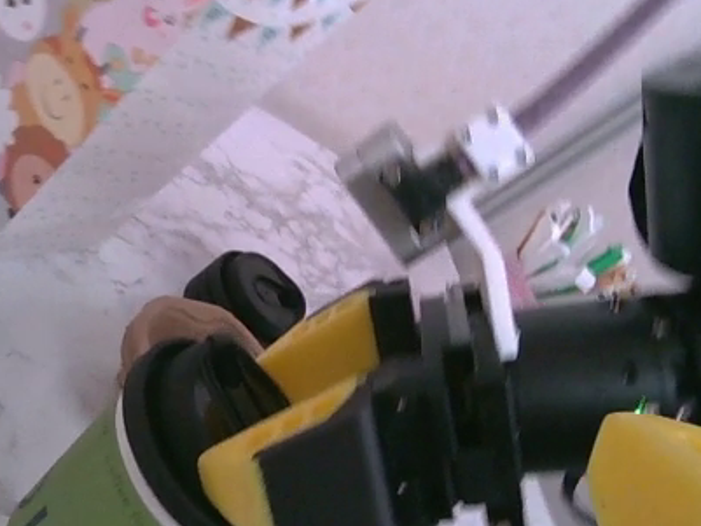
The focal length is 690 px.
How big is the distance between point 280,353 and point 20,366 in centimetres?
18.7

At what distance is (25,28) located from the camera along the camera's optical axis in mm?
331

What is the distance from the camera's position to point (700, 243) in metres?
0.202

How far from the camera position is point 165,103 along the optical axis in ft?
1.113

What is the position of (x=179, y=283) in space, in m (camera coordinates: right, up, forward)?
(-0.133, -0.016, 0.522)

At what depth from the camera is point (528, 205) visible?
1.025 metres

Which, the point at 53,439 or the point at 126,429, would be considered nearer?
the point at 126,429

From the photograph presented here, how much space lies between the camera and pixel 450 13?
30.06 inches

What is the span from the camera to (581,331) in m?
0.225

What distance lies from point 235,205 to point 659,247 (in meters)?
0.473

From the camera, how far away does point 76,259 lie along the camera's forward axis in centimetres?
45.3

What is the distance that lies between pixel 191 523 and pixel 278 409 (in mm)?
68

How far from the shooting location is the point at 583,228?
2.297ft

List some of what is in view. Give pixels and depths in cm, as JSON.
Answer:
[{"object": "spare black lid", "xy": [245, 294], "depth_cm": 49.3}]

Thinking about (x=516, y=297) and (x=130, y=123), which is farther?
(x=516, y=297)

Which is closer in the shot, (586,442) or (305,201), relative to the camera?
(586,442)

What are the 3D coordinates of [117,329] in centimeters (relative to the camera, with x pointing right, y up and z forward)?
(-15.7, -4.5, 45.1)

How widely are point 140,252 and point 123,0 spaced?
239 millimetres
